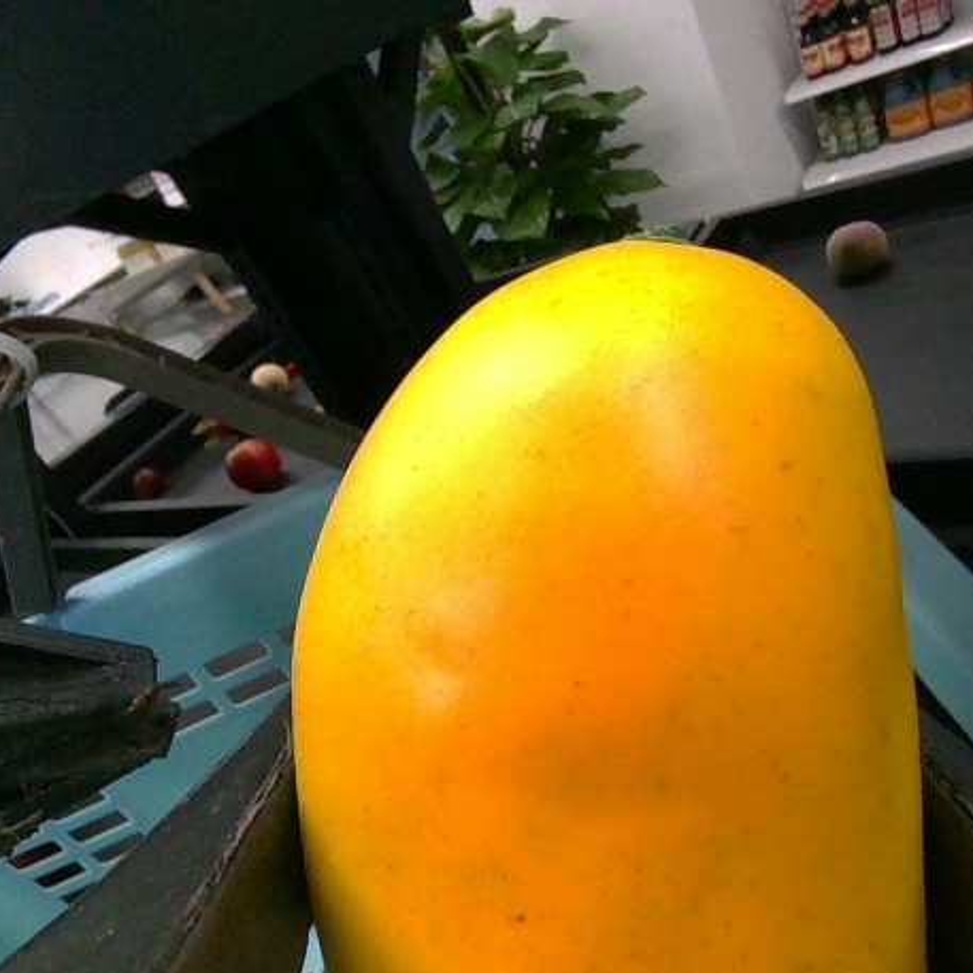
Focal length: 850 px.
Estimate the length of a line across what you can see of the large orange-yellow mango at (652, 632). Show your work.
Actual size ≈ 5.5 cm
Endpoints: (295, 638), (906, 629)
Size in pixels = √((906 - 295)² + (638 - 629)²) = 611 px
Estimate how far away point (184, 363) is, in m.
0.25
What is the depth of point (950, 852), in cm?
7.7
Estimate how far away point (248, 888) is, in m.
0.07
